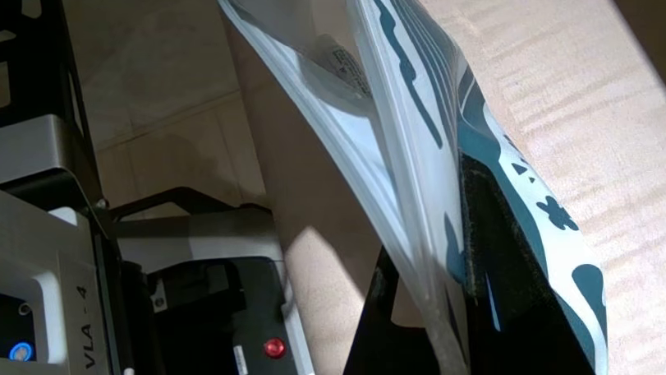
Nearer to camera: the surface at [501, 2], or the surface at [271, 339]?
surface at [501, 2]
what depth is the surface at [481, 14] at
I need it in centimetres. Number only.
28.0
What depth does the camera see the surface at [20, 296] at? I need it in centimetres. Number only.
40.0
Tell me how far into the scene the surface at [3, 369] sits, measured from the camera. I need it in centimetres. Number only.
30.7
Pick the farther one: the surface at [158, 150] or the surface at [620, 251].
surface at [158, 150]
